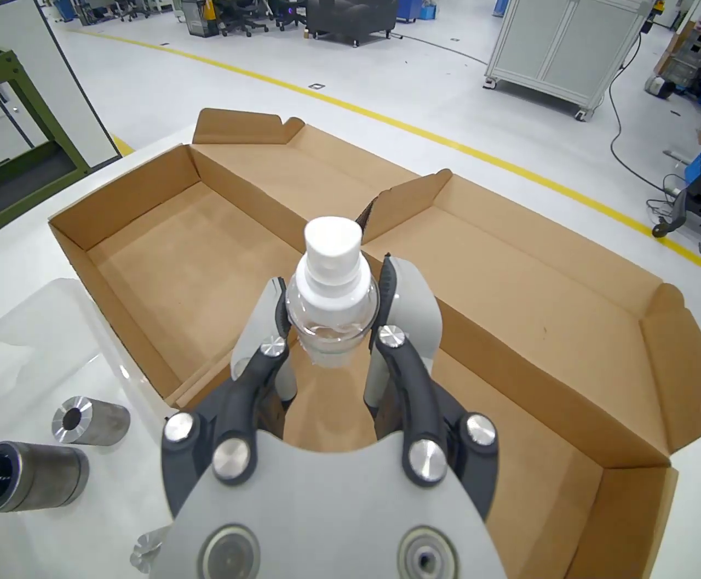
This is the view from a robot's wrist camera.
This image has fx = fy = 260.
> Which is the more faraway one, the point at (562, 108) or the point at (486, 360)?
point at (562, 108)
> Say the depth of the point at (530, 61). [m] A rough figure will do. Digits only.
2.0
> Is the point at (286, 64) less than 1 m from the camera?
no
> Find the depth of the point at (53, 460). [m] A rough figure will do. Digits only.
0.2
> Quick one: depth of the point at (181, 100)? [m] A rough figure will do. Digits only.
2.1
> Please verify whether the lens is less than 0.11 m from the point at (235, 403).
yes
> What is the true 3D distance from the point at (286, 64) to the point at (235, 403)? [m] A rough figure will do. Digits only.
3.3
